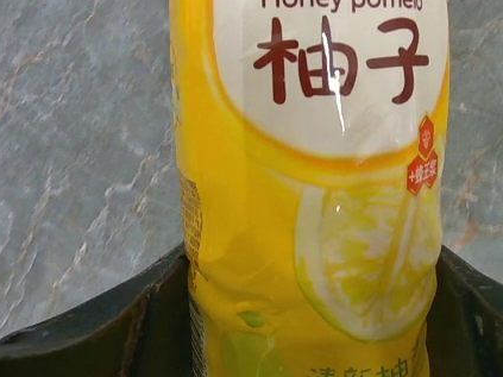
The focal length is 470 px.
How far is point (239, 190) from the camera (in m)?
0.087
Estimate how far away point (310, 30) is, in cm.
8.0
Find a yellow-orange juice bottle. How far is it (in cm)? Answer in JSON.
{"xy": [308, 8], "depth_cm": 7.9}
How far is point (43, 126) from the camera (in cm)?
17.0
